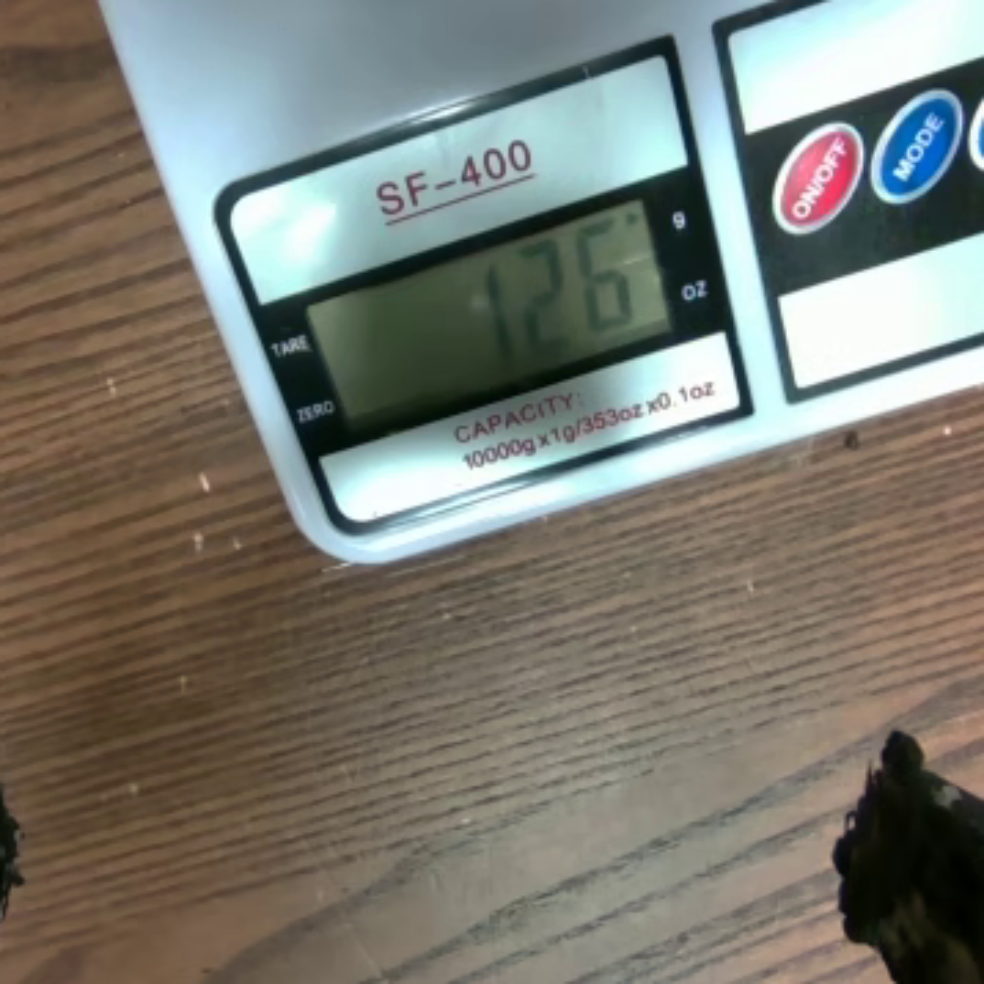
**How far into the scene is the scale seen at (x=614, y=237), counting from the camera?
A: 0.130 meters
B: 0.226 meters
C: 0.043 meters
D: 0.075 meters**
A: 0.130 meters

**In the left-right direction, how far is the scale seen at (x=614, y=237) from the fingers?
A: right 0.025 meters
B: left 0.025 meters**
A: right 0.025 meters

